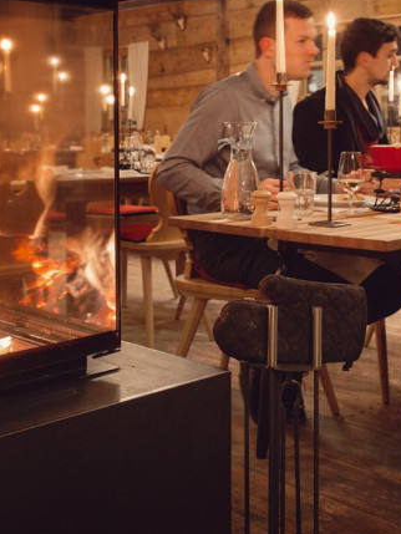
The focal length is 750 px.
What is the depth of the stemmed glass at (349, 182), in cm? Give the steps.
Edge pixels: (350, 151), (350, 212)
True size ≈ 18.4 cm
Size in pixels = 212 - 151 = 61 px
Distance = focal length · true size / size in pixels = 750 · 18.4 / 61 = 226.2 cm
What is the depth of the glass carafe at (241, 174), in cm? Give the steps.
Edge pixels: (238, 122), (239, 214)
True size ≈ 26.9 cm
Size in pixels = √((239 - 238)² + (214 - 122)²) = 92 px
Distance = focal length · true size / size in pixels = 750 · 26.9 / 92 = 219.3 cm
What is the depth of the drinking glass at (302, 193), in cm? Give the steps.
Edge pixels: (302, 169), (302, 219)
True size ≈ 14.6 cm
Size in pixels = 219 - 169 = 50 px
Distance = focal length · true size / size in pixels = 750 · 14.6 / 50 = 219.0 cm
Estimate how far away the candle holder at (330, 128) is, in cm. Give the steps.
Edge pixels: (334, 110), (321, 226)
True size ≈ 30.1 cm
Size in pixels = √((334 - 321)² + (226 - 110)²) = 117 px
Distance = focal length · true size / size in pixels = 750 · 30.1 / 117 = 192.9 cm
